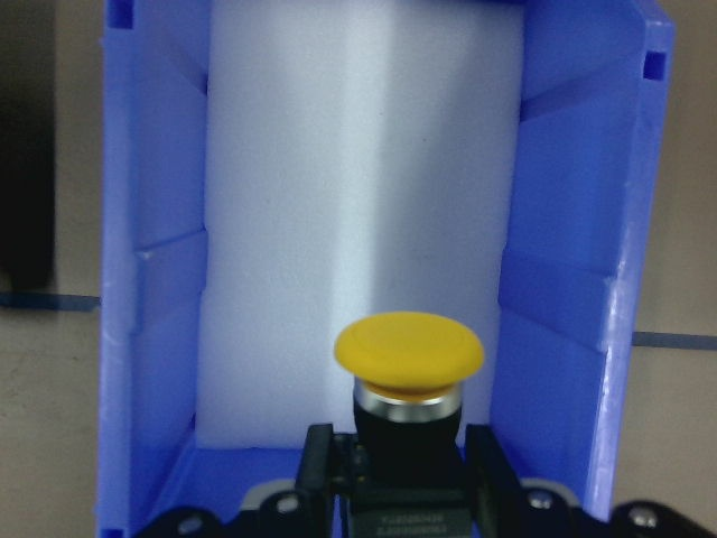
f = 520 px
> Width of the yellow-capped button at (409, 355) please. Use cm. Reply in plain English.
To grasp the yellow-capped button at (409, 355), the gripper must open about 4.1 cm.
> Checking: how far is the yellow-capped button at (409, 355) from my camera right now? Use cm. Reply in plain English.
The yellow-capped button at (409, 355) lies at roughly 13.6 cm from the camera.
